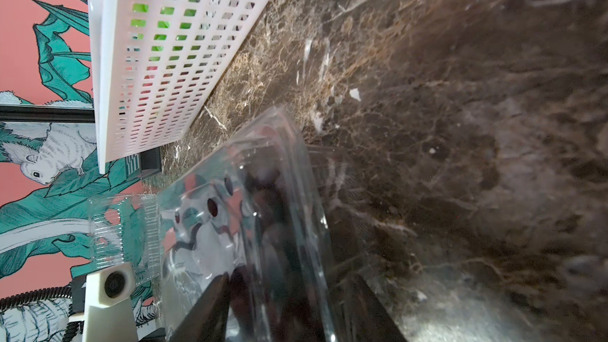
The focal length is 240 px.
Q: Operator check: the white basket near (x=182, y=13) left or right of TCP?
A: From what I can see, left.
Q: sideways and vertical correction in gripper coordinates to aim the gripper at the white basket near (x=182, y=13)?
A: It's 6.4 cm left and 9.2 cm up in the gripper's frame.
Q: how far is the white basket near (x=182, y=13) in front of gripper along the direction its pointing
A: 10.3 cm more.
